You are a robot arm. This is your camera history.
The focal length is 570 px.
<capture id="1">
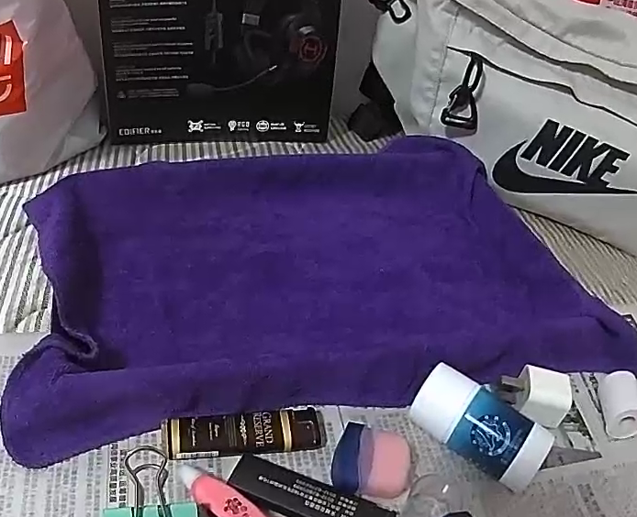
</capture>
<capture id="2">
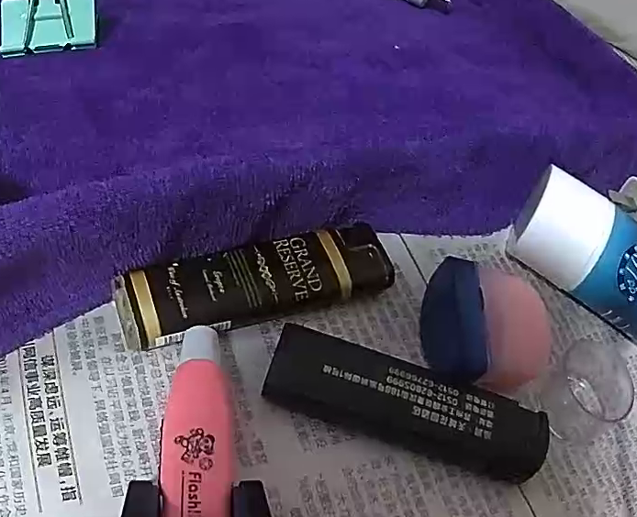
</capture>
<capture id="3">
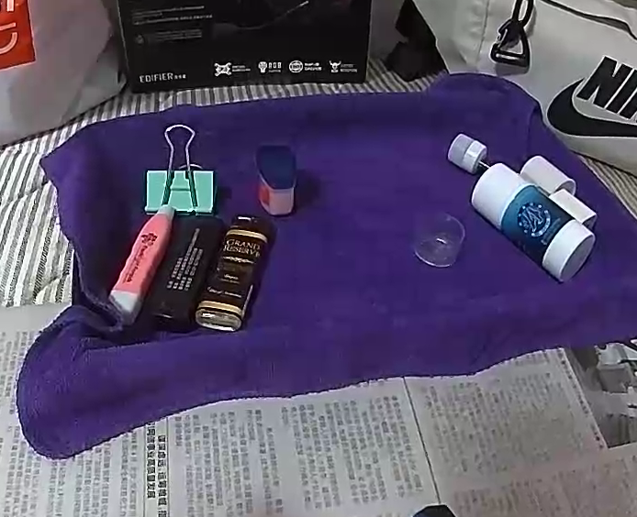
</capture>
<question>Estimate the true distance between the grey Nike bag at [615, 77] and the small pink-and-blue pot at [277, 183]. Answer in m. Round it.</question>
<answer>0.29 meters</answer>
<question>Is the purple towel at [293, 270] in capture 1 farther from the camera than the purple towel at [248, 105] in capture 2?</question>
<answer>yes</answer>
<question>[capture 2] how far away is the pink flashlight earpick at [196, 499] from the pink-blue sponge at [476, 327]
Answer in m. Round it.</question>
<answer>0.09 meters</answer>
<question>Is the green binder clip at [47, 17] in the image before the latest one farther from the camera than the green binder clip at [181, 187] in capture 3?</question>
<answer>no</answer>
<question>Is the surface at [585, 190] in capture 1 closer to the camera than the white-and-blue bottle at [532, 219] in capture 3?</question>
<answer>no</answer>
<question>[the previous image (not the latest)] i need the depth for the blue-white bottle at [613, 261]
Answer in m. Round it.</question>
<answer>0.17 meters</answer>
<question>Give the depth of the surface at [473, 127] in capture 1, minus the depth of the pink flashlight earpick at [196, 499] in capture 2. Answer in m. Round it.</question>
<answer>0.34 meters</answer>
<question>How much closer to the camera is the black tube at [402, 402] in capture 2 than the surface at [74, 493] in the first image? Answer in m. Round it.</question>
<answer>0.07 meters</answer>
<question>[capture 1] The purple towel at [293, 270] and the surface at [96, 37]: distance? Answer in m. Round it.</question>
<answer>0.31 meters</answer>
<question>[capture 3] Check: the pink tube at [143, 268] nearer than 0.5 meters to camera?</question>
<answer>yes</answer>
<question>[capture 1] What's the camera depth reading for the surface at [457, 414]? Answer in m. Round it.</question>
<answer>0.24 meters</answer>
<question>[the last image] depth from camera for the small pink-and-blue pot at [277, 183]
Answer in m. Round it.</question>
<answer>0.32 meters</answer>
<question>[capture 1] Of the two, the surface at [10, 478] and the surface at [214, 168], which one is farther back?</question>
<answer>the surface at [214, 168]</answer>
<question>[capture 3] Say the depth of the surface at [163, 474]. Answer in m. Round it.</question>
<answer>0.22 meters</answer>
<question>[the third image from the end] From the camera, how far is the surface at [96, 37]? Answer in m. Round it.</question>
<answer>0.47 meters</answer>
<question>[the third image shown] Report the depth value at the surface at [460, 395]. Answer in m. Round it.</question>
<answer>0.26 meters</answer>
